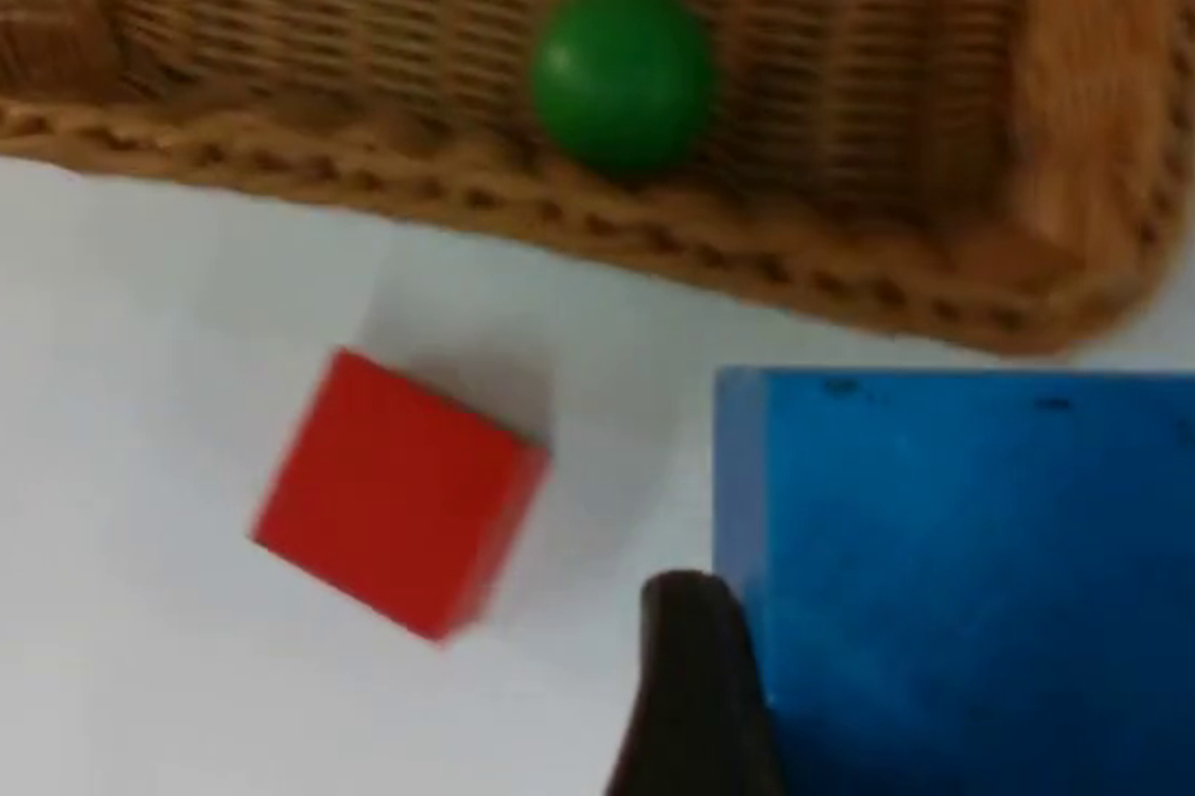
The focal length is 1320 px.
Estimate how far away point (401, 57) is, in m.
0.35
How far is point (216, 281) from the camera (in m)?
0.35
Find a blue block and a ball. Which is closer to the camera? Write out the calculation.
Blue block: at (956, 577), depth ≈ 10.1 cm
Ball: at (621, 77), depth ≈ 29.7 cm
Comparison: 10.1 < 29.7
Closer: blue block
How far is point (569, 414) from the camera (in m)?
0.34
